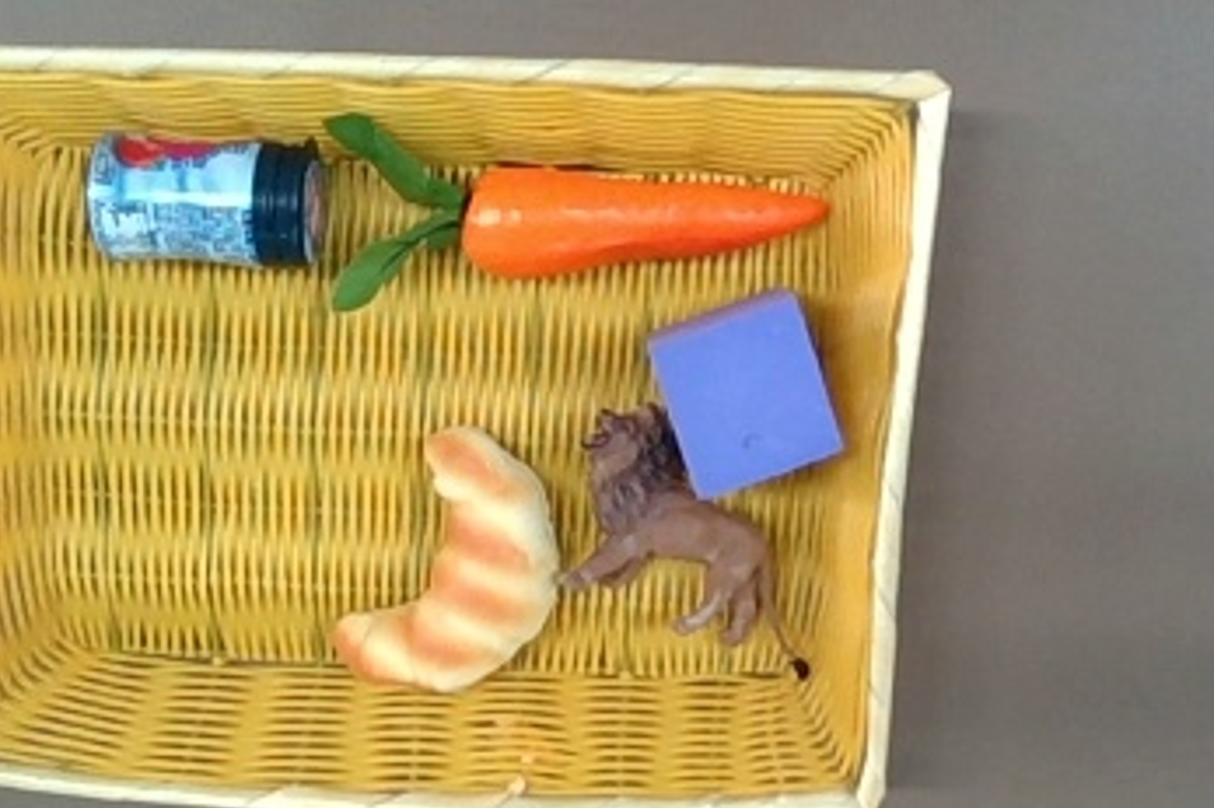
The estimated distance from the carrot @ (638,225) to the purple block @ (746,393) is 8 centimetres.
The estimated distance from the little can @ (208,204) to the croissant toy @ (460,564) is 17 centimetres.
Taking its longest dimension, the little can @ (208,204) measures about 8 centimetres.
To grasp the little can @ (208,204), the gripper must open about 5 centimetres.
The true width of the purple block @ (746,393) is 6 centimetres.
